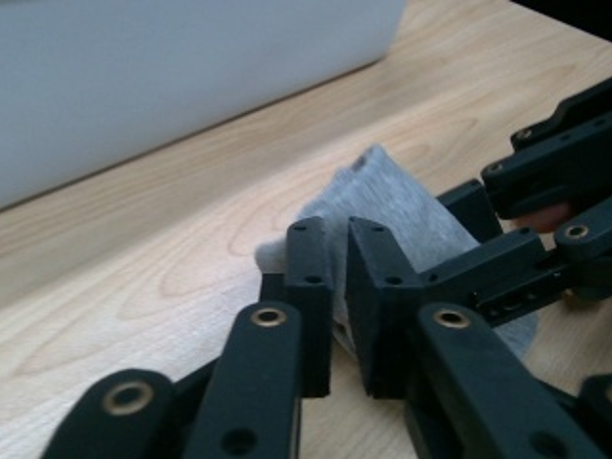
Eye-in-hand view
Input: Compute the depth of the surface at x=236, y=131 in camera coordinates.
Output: 208 millimetres or so.
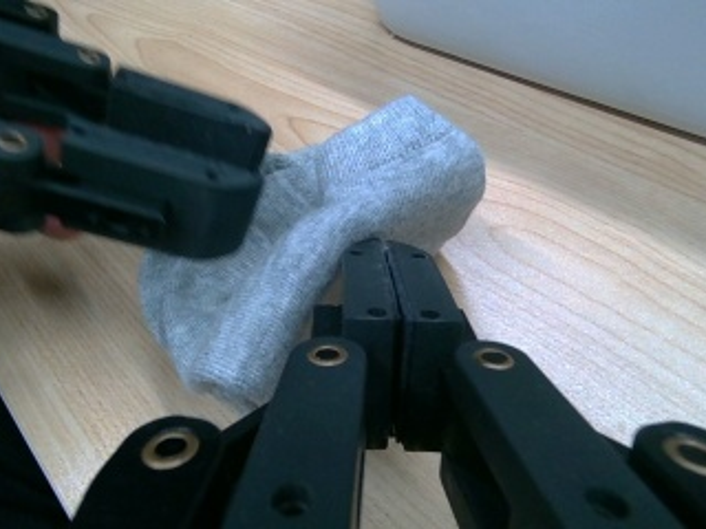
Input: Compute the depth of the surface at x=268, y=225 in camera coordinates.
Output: 98 millimetres or so.
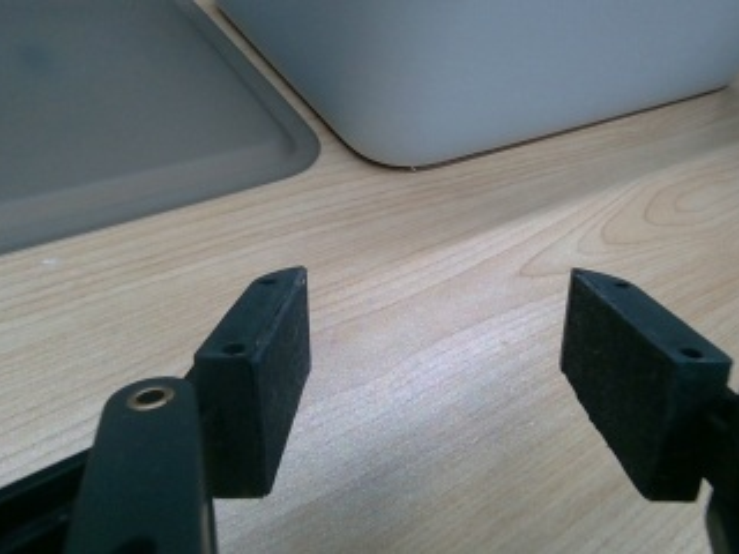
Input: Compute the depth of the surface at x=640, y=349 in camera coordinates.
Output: 74 millimetres or so.
